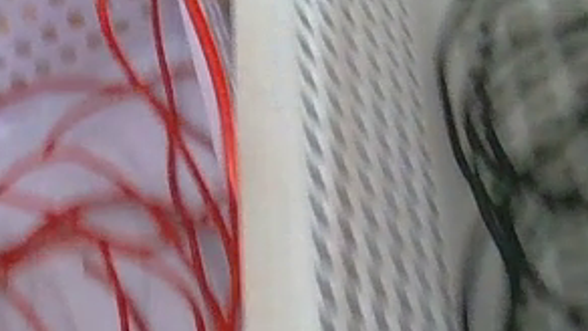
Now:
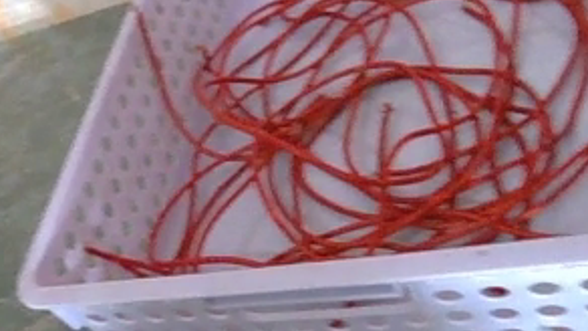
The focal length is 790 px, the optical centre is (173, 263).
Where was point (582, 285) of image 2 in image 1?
out of view
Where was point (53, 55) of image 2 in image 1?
out of view
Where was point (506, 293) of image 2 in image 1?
out of view
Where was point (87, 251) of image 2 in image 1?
out of view
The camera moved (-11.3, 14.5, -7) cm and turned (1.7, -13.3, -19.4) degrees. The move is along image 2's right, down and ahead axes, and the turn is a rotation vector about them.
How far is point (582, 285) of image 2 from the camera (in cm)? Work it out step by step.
Match in image 1: out of view, so can't triangulate
Estimated depth ≈ 23.9 cm
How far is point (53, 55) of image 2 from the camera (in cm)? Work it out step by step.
Match in image 1: out of view, so can't triangulate
Estimated depth ≈ 62.5 cm
